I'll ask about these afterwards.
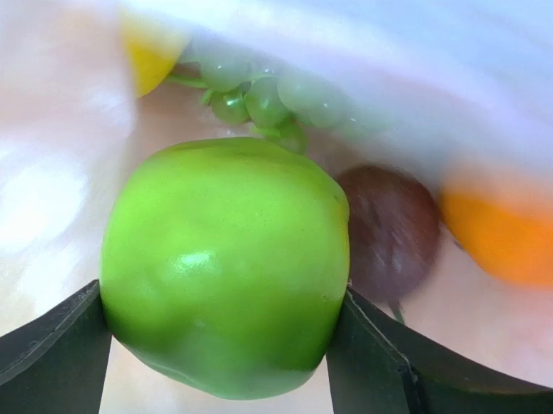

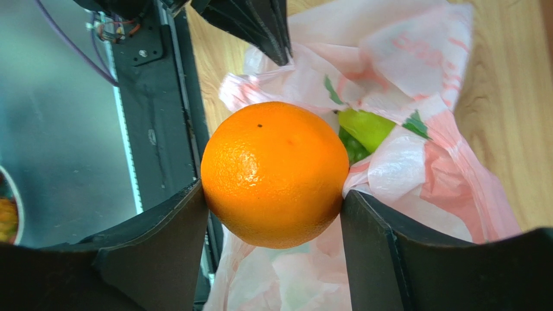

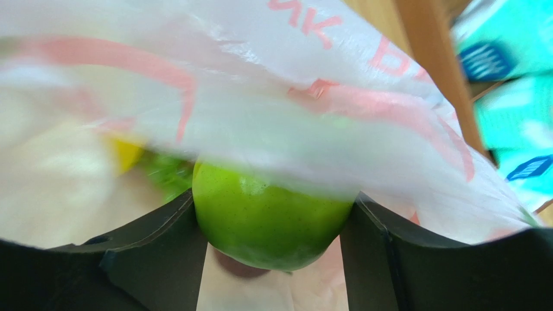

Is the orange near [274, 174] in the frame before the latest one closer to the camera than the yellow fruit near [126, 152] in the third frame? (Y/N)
Y.
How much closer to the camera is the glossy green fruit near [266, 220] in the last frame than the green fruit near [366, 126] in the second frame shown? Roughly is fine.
7 inches.
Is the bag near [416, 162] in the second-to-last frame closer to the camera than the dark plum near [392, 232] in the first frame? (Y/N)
Y.
